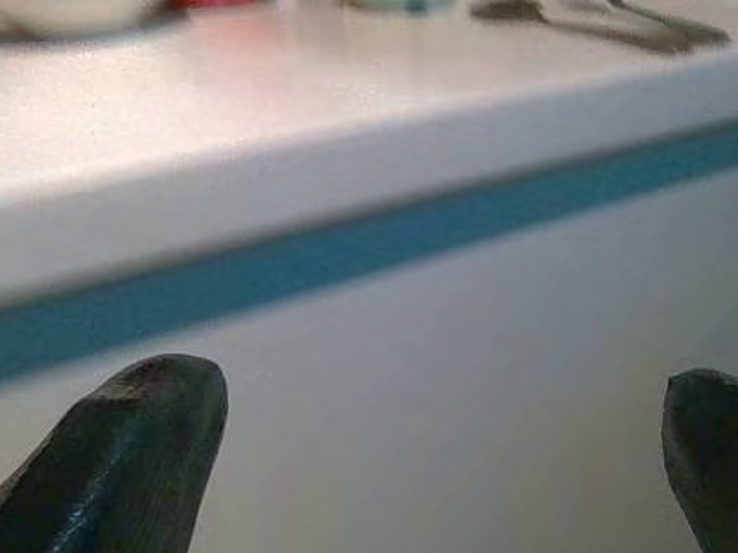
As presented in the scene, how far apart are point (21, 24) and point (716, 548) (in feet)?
1.717

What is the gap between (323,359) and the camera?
34.2cm

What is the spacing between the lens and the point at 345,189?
0.288 m

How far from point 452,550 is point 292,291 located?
24.7 cm

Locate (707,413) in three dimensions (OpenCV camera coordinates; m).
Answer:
(0.044, 0.018, 0.089)

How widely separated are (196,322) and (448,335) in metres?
0.137

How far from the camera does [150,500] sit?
0.074 metres

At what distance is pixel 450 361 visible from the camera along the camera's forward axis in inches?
15.06

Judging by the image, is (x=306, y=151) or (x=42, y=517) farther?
(x=306, y=151)

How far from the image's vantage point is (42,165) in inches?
9.96

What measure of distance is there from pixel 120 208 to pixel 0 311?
61 millimetres

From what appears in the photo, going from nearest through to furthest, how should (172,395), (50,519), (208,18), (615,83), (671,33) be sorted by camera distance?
(50,519) → (172,395) → (615,83) → (671,33) → (208,18)

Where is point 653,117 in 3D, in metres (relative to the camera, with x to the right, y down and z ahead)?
(0.142, -0.079, 0.354)

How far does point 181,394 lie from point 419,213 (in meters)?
0.253

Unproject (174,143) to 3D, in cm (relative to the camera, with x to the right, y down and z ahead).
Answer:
(-7.2, -4.9, 26.8)

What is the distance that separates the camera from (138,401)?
80mm

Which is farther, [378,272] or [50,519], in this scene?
[378,272]

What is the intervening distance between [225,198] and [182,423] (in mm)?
191

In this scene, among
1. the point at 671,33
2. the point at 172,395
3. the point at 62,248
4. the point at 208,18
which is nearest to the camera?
the point at 172,395

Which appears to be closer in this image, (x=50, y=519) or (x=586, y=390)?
(x=50, y=519)

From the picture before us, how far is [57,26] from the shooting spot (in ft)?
1.555

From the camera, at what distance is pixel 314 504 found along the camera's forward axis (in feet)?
1.253

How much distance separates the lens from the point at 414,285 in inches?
13.71
